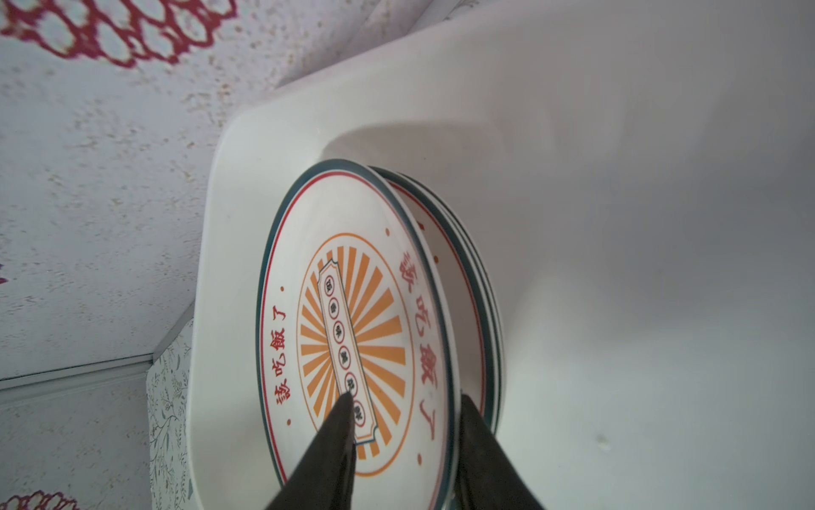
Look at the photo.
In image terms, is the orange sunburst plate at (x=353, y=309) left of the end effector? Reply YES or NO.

YES.

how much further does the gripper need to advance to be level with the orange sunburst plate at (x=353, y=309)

7cm.

